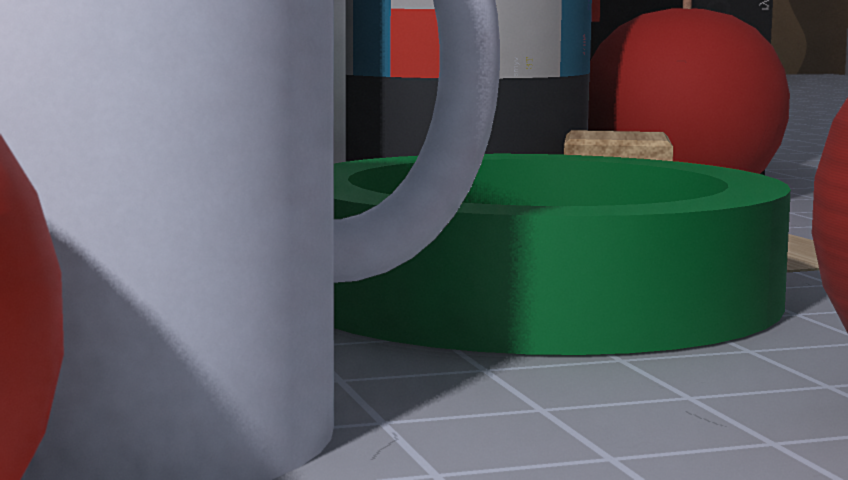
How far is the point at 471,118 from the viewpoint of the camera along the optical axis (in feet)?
0.765

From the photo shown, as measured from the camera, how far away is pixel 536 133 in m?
0.380

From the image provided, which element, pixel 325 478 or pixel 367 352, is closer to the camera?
pixel 325 478

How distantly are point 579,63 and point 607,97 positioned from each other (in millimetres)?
38

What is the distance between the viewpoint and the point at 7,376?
126mm

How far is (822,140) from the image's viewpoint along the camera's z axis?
2.128ft

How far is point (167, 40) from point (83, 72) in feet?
0.034

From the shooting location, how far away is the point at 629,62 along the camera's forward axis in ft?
1.387

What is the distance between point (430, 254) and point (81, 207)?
0.095m

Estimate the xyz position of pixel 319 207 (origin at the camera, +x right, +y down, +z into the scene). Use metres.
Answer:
(-0.014, -0.004, 0.193)

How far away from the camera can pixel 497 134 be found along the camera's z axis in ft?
1.231

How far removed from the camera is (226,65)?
0.174m

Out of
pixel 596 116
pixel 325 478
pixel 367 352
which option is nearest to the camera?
pixel 325 478

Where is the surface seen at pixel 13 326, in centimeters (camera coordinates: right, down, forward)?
(-3.5, 0.7, 12.7)

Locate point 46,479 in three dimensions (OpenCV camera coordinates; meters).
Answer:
(-0.044, 0.028, 0.172)

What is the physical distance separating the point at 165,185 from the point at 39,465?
3.6cm

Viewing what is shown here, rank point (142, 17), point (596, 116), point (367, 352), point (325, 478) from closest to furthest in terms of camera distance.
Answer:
point (142, 17) < point (325, 478) < point (367, 352) < point (596, 116)

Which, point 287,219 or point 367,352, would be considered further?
point 367,352

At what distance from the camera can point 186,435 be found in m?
0.177

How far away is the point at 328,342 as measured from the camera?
0.201 meters

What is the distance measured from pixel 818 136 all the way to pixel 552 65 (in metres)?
0.322
